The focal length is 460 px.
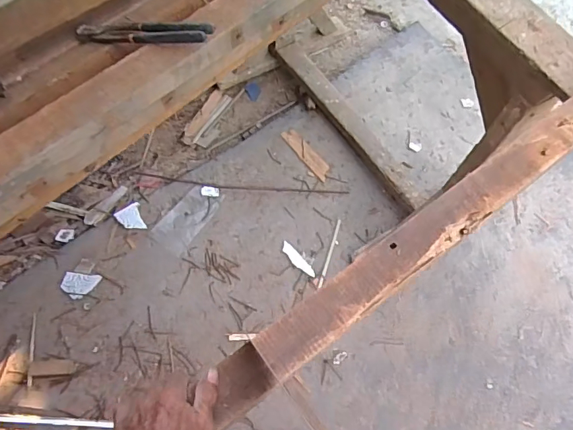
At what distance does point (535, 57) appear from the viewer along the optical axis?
792 mm

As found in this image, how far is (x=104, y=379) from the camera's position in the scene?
1.276 m

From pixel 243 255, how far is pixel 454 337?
67.1 centimetres

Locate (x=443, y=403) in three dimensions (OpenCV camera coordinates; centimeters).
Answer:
(43.2, 52.1, 126.8)

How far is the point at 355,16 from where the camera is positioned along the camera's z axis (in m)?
1.910

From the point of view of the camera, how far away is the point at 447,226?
0.620 metres

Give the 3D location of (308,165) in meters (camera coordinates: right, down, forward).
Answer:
(0.075, -0.167, 1.561)

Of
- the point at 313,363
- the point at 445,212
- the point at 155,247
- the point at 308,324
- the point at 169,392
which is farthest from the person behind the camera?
the point at 155,247

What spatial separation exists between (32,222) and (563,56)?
1.446 meters

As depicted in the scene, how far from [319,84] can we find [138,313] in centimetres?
98.4

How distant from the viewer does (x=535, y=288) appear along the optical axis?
141.3cm

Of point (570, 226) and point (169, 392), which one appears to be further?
point (570, 226)

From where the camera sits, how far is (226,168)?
1542 millimetres

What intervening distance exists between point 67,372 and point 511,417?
1.232 meters

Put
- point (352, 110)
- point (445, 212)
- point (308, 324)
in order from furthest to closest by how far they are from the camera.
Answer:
1. point (352, 110)
2. point (445, 212)
3. point (308, 324)

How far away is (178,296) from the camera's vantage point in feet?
4.537

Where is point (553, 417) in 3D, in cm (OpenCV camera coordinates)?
(73.2, 55.4, 126.1)

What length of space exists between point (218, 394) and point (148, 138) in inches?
50.07

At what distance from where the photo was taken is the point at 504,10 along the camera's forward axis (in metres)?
0.838

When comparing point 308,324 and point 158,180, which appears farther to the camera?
point 158,180

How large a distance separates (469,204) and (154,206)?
3.518 ft

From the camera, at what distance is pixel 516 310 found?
1.383 m

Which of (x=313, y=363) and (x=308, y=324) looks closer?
(x=308, y=324)
